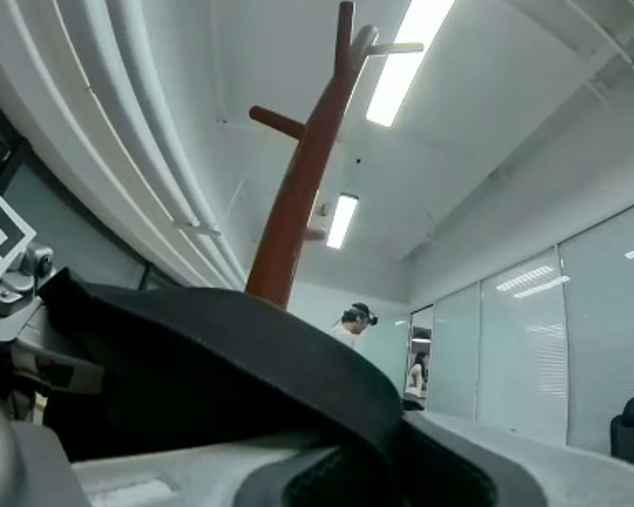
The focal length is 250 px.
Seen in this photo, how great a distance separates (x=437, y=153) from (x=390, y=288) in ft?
8.476

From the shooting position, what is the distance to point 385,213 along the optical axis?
3587 millimetres

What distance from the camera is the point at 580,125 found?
141.7cm

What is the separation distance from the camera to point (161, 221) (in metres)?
2.155

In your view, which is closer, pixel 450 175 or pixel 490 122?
pixel 490 122

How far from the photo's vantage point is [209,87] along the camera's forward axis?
2117 millimetres

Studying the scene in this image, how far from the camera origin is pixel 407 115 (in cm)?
215.4

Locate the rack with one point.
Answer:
(302, 187)

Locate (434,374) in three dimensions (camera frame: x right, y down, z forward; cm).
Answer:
(152.5, 163.8, 285.8)

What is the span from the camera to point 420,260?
164.64 inches

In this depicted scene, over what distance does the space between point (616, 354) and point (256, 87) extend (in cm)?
357.6

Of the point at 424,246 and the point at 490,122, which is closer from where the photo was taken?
the point at 490,122

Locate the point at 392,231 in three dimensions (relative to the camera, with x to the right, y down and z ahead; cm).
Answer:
(119.6, -37.1, 393.9)

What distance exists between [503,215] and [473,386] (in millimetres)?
1971

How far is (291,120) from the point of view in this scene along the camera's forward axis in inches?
11.20

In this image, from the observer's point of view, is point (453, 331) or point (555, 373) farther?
point (453, 331)

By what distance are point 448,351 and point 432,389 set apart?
626 millimetres

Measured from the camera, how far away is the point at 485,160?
7.372 feet
